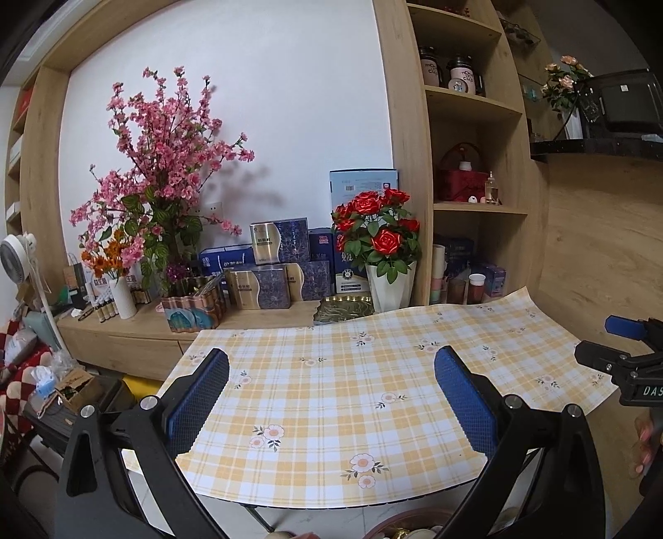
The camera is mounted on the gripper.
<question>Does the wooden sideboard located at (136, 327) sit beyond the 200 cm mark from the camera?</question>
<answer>no</answer>
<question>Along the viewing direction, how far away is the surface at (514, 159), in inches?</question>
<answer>27.7 in</answer>
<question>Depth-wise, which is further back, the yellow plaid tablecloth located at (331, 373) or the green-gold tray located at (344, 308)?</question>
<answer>the green-gold tray</answer>
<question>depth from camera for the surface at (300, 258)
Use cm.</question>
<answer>95.8 cm</answer>
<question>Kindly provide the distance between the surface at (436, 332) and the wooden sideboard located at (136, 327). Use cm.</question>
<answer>117.5 cm</answer>
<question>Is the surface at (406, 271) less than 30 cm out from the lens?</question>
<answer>no</answer>
